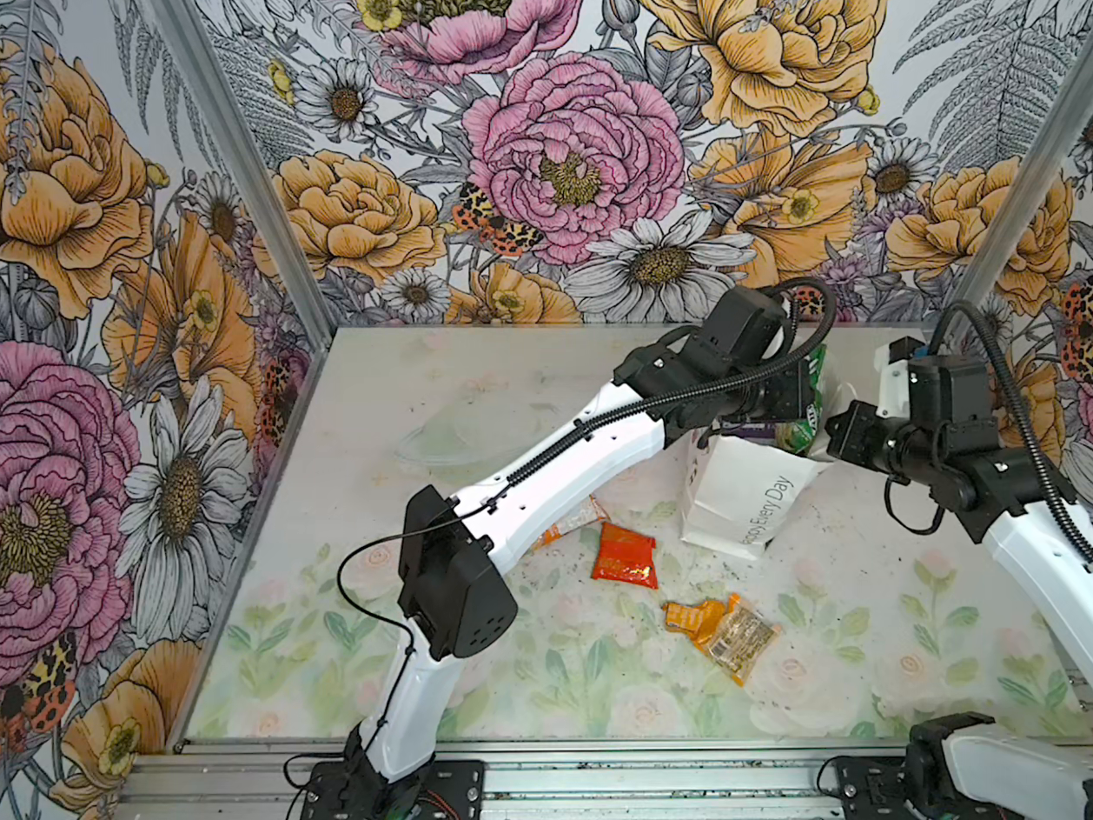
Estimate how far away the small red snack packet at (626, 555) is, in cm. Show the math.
Edges: (593, 550), (658, 560)
True size ≈ 9.2 cm
Size in pixels = √((658 − 593)² + (560 − 550)²) = 66 px
Focal length ≈ 660 px
Distance = focal length × true size ÷ size in pixels = 660 × 9.2 ÷ 66 = 92.0 cm
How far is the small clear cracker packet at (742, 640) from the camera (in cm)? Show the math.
Edges: (724, 668), (759, 612)
True size ≈ 8.3 cm
Size in pixels = √((759 − 724)² + (668 − 612)²) = 66 px
Distance = focal length × true size ÷ size in pixels = 660 × 8.3 ÷ 66 = 83.0 cm
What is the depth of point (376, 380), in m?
1.158
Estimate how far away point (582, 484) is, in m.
0.538
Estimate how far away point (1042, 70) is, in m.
0.922
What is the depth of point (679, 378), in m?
0.570
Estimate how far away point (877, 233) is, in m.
1.122
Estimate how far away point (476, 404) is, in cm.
111.4
